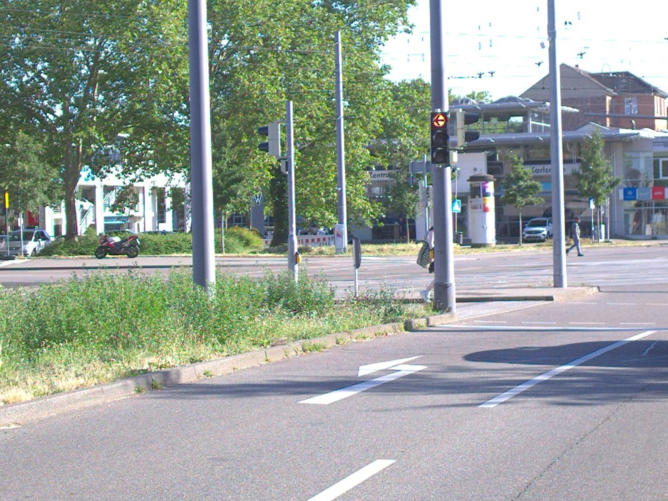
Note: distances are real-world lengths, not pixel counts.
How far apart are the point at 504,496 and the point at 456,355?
30.3 feet

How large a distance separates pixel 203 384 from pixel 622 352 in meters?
5.82

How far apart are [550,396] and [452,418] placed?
185cm

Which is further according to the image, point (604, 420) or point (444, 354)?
point (444, 354)

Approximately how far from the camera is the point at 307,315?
2342 centimetres

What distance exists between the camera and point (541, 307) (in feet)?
92.6

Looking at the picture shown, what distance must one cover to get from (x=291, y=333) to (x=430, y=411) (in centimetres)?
621

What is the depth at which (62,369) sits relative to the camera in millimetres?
16534

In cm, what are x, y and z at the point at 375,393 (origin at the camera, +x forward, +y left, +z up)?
(1475, -35, -121)

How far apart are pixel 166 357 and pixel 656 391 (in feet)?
15.9

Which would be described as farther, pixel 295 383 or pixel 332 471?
pixel 295 383

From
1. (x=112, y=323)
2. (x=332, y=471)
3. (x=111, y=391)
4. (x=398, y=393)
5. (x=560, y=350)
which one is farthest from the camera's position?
(x=560, y=350)

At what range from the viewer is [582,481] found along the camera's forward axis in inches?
394

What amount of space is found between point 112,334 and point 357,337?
11.3ft

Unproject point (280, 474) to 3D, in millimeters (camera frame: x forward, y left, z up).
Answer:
(10194, 316, -1312)

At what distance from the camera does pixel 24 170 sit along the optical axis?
262 ft

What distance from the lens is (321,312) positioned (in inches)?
950

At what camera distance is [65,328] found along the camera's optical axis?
58.4ft

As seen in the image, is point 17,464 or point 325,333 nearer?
point 17,464

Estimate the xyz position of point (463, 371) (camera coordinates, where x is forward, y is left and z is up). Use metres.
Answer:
(16.89, -1.26, -1.18)

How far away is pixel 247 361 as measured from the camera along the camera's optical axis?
16.6 meters

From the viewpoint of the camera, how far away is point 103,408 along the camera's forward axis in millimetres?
13395

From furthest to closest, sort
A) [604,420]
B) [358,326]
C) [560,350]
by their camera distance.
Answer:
[358,326], [560,350], [604,420]
